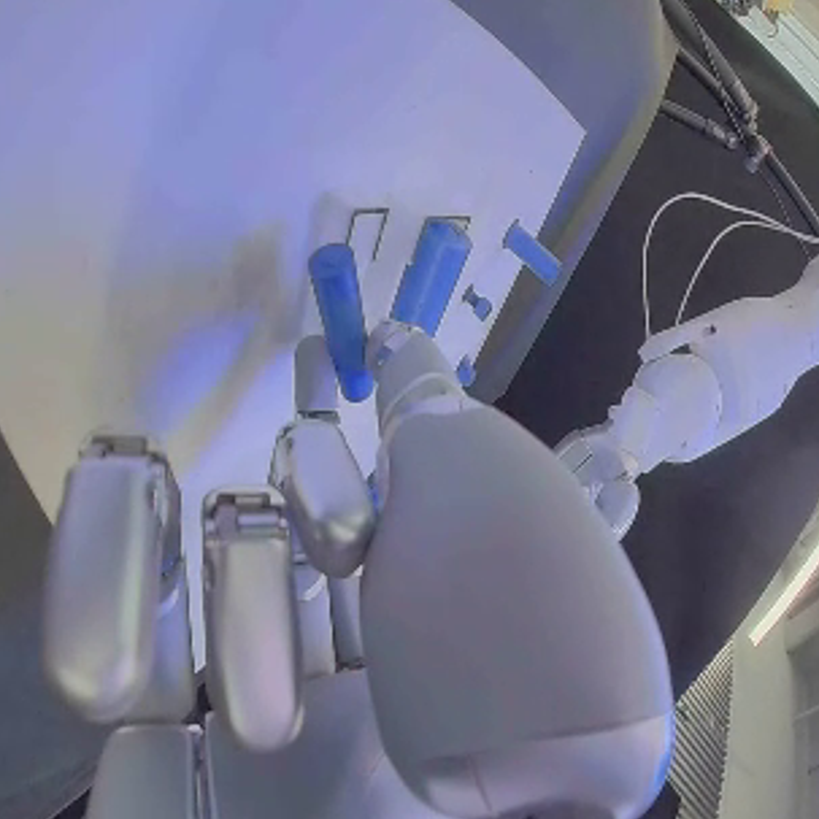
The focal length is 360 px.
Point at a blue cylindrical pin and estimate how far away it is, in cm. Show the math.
Location: (439, 260)
Opposite edges: (410, 265), (454, 284)
Span in the image = √((454 - 410)² + (284 - 265)²) = 48 px
Physical span ≈ 2.0 cm
Distance from the camera = focal length × physical span / span in the image = 360 × 2.0 / 48 = 15.0 cm
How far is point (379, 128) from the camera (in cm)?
10.8
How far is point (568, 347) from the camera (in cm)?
73.8
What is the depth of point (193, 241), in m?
0.09
